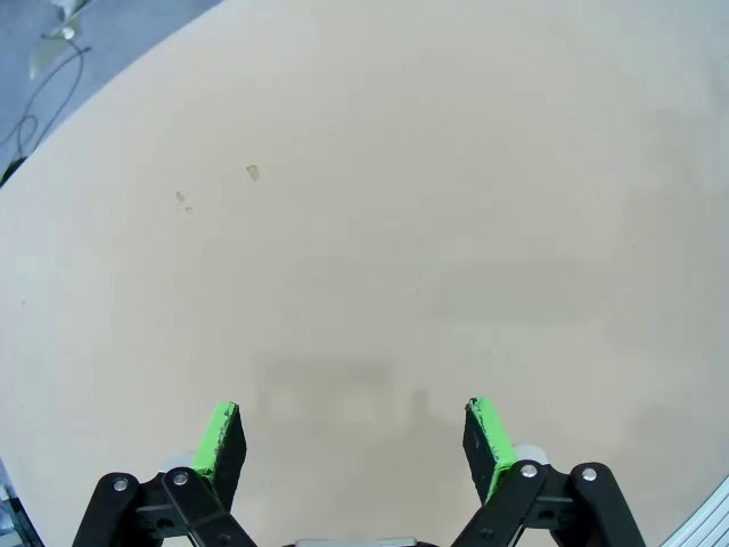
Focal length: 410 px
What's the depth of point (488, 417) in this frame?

I'd say 121 millimetres.

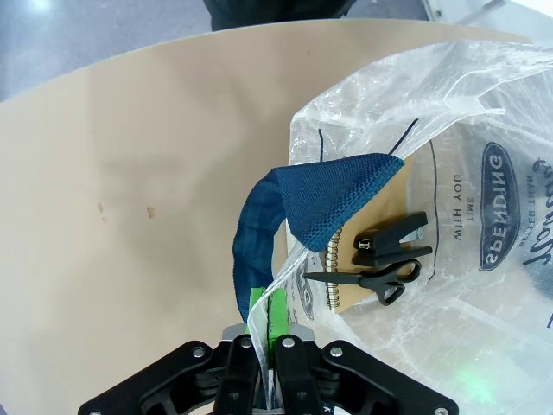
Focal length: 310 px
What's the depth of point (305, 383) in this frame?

I'd say 82 millimetres.

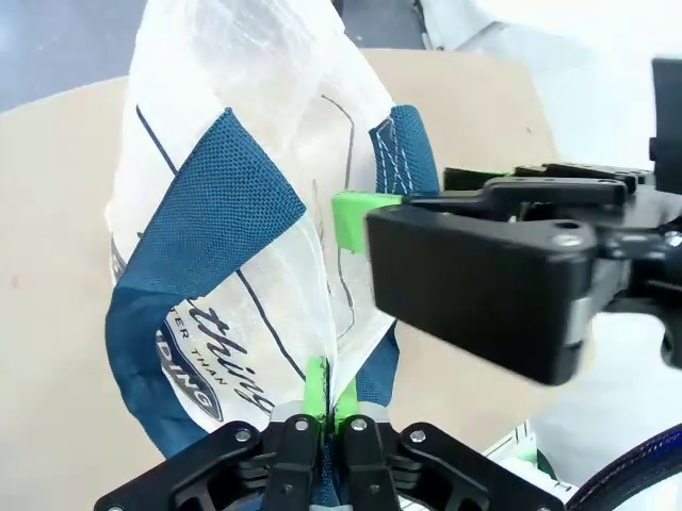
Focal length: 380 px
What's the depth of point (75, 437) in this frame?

I'd say 309 millimetres.

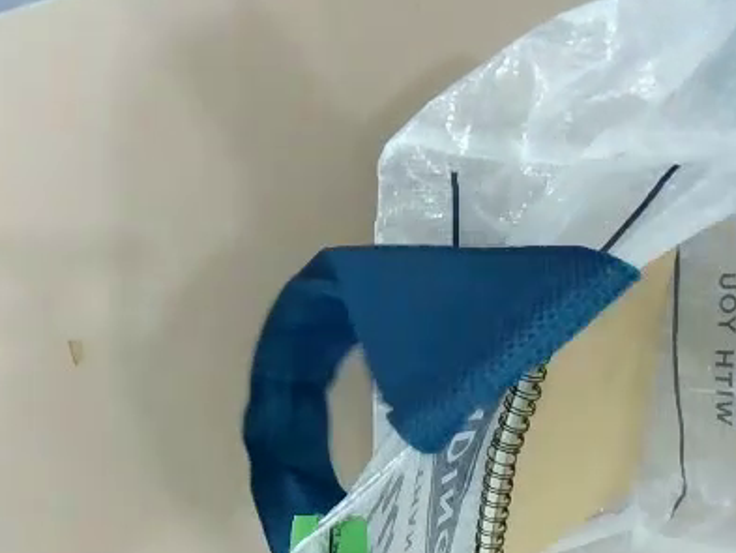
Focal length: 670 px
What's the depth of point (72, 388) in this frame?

I'd say 220 millimetres.

